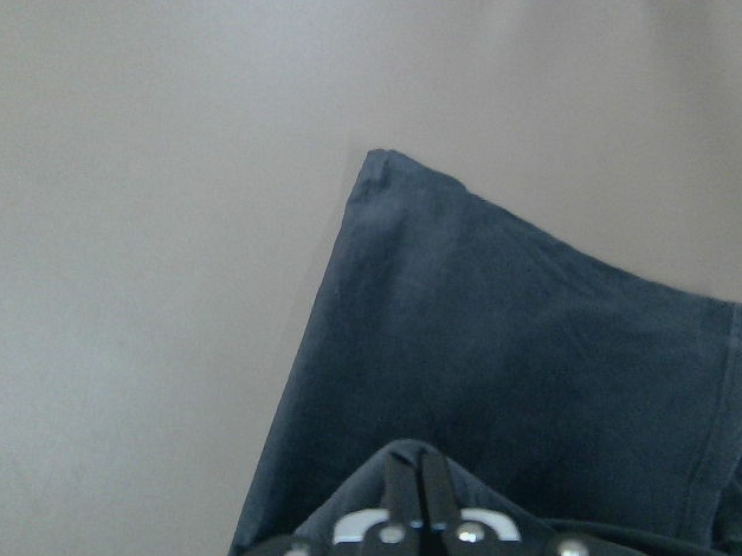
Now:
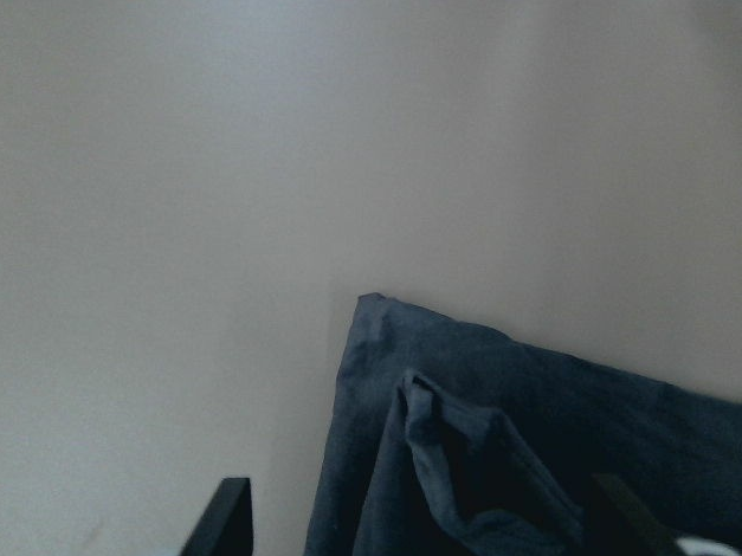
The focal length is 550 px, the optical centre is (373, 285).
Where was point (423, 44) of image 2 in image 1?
out of view
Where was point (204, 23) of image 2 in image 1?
out of view
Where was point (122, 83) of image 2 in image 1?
out of view
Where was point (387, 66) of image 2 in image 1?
out of view
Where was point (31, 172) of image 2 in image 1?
out of view
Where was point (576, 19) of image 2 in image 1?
out of view
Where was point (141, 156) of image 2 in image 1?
out of view
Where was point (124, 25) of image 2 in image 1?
out of view
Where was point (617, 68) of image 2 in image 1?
out of view
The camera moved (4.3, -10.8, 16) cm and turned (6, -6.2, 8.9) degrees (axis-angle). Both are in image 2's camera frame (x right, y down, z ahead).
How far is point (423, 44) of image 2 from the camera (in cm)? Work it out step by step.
In image 1: out of view, so can't triangulate
Depth ≈ 35.4 cm
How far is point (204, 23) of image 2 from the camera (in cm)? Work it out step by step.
In image 1: out of view, so can't triangulate
Depth ≈ 34.9 cm
